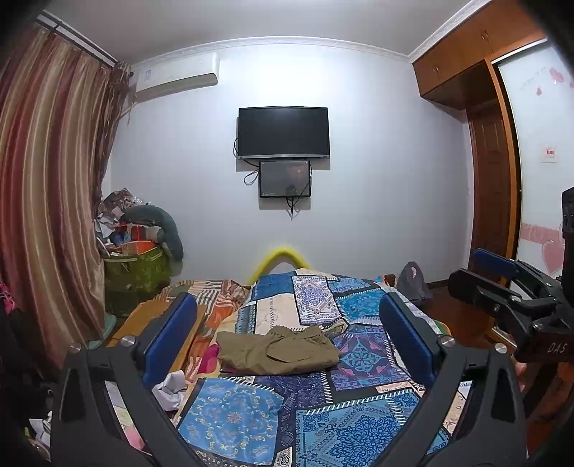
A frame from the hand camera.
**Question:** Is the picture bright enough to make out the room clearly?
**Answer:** Yes, the room is well lit and most of it can be seen clearly, though the corners of the image are darker.

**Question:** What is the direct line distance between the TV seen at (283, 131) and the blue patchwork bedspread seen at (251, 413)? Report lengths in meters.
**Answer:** ~1.75 m.

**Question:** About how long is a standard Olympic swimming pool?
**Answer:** 50 metres

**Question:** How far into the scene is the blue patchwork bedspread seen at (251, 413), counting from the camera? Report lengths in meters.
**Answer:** ~0.34 m.

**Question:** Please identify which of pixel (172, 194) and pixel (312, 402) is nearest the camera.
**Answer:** Pixel (312, 402).

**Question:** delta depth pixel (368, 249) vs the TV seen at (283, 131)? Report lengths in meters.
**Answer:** ~0.26 m.

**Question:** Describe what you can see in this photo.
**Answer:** This is a bedroom with a patchwork cover on the bed and a folded brownish-green garment lying on top. Two dark screens hang one above the other on a pale wall, with an air conditioner up to the left and a striped curtain at the side. Parts of a black gripper with blue pads show in the foreground.

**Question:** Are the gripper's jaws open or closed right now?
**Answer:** The gripper's jaws are open, with a wide gap between them.

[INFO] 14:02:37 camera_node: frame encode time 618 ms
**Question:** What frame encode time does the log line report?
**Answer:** The log reports a frame encode time of 618 ms.

